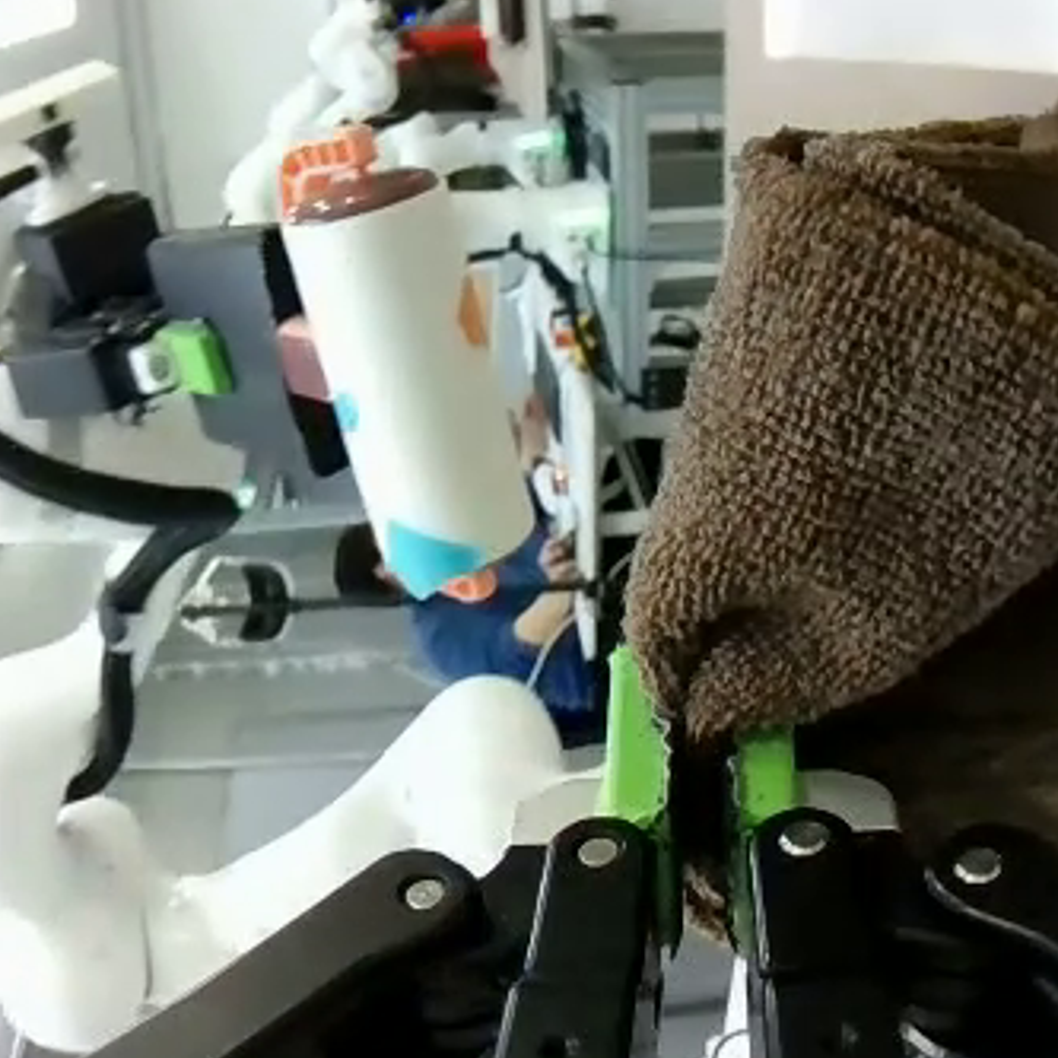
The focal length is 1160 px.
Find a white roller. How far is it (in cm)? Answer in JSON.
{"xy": [376, 249], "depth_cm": 27.9}
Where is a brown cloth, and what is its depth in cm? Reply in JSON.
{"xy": [954, 541], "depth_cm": 10.3}
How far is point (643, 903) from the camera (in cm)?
9.2
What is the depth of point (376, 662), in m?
4.472
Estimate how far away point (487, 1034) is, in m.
0.095
